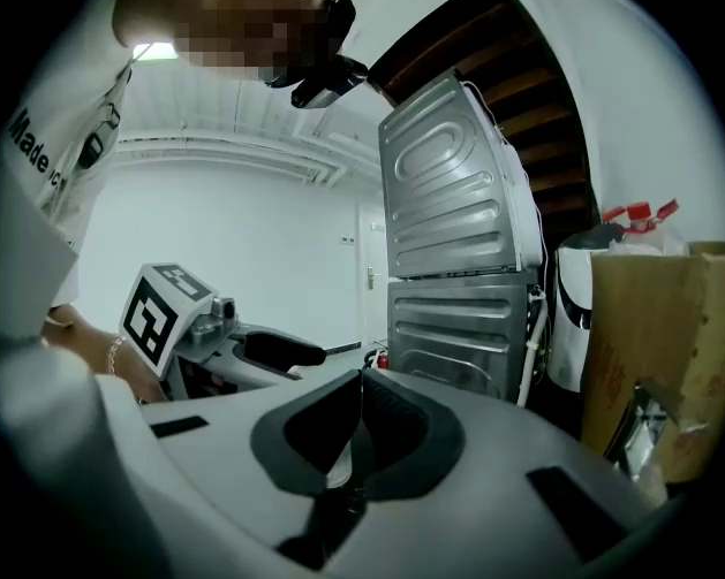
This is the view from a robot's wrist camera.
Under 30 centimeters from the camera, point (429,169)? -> No.
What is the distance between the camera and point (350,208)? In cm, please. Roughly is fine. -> Looks like 227 centimeters.
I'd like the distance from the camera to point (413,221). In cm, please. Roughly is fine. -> The depth is 60 centimeters.
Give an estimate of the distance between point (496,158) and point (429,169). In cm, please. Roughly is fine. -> Around 23 centimeters, point to point.
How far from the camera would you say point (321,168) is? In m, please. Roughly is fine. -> It's 1.70 meters away.
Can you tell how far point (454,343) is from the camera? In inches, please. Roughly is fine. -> 19 inches.
